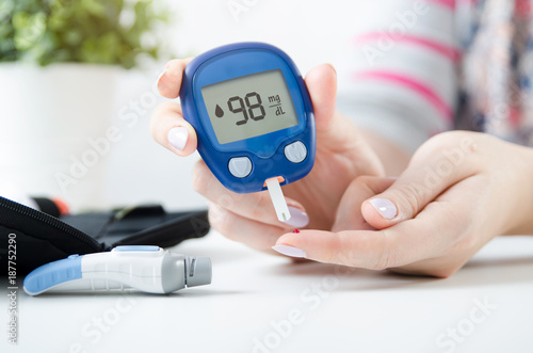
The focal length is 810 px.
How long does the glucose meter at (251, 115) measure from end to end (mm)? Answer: 98
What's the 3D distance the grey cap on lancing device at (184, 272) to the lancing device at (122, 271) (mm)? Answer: 32
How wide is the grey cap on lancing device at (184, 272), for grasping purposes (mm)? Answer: 16
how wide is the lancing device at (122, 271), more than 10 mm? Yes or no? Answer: Yes
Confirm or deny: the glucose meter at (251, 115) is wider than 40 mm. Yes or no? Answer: Yes
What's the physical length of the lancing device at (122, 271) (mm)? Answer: 93
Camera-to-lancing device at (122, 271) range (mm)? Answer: 407
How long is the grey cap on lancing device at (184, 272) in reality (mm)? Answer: 25
